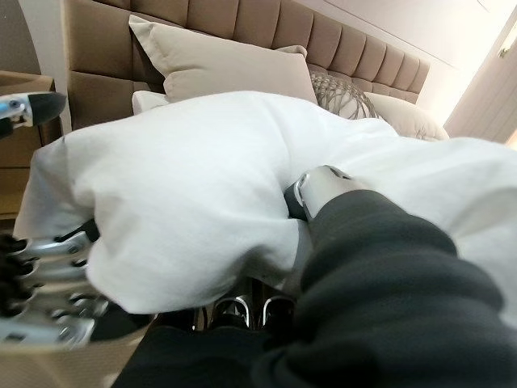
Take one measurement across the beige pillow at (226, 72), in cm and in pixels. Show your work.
Real span ≈ 56.8 cm
Edge pixels: (149, 57), (313, 91)
Apparent span = √((313 - 149)² + (91 - 57)²) = 167 px
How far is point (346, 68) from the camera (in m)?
1.272
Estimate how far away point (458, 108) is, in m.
2.065
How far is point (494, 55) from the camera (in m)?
1.795
